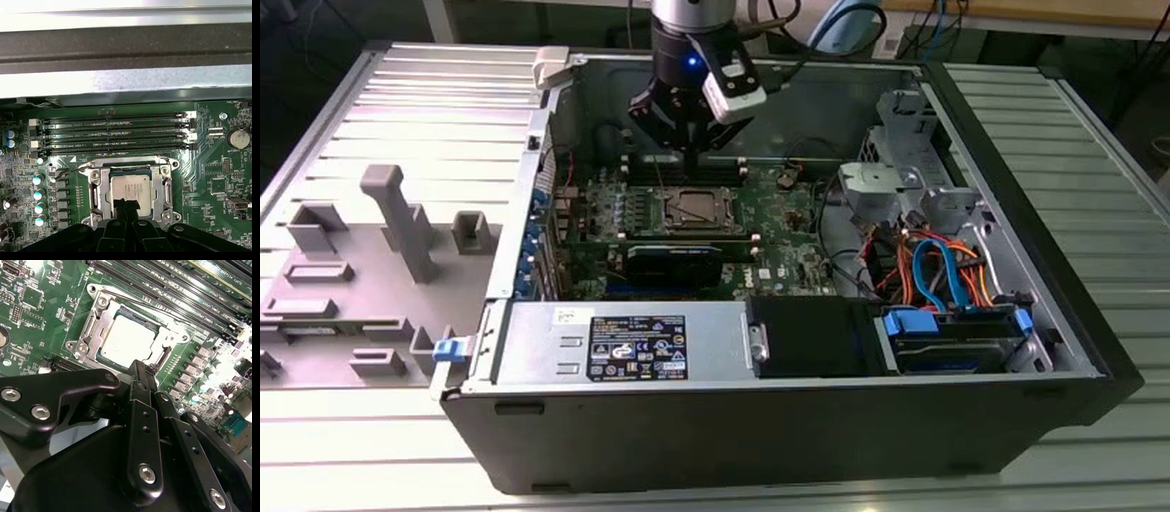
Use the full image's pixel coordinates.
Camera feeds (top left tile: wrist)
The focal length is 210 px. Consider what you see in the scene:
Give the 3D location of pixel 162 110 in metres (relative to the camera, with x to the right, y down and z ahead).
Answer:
(0.036, -0.016, 0.212)

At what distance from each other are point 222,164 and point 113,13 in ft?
0.656

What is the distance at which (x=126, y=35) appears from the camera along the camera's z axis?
0.059 meters

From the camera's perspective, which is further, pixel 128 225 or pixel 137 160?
pixel 137 160

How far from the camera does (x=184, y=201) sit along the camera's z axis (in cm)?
21.8

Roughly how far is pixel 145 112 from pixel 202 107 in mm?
60

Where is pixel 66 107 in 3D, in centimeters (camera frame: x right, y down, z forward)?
(-5.9, -1.8, 20.5)

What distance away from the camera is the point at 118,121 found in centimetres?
20.8

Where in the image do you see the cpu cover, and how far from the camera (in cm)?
(94, 194), 20.5 cm

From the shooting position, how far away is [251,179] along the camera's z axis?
8.81 inches

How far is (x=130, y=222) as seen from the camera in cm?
11.7

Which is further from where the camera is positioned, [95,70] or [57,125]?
[57,125]

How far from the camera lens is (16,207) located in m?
0.202

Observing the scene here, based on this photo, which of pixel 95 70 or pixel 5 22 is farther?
pixel 5 22

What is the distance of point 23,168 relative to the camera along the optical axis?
0.664 ft

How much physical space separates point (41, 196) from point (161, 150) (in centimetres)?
12.8

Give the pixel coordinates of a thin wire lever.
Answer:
[64, 173]

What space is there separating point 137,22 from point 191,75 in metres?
0.192

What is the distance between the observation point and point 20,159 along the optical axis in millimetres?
202
